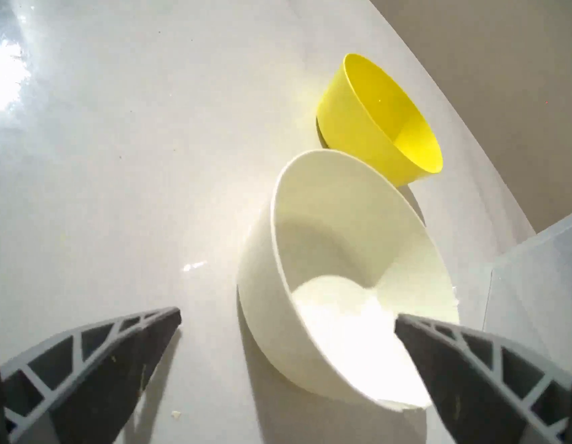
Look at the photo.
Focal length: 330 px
What's the camera depth reading for the spot at (380, 212) in cm? Format: JSON
Answer: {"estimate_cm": 18.6}
What's the camera depth reading for the spot at (435, 328) in cm? Format: JSON
Answer: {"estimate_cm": 9.1}
What's the camera depth reading for the spot at (255, 263) in cm? Format: JSON
Answer: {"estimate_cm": 12.0}
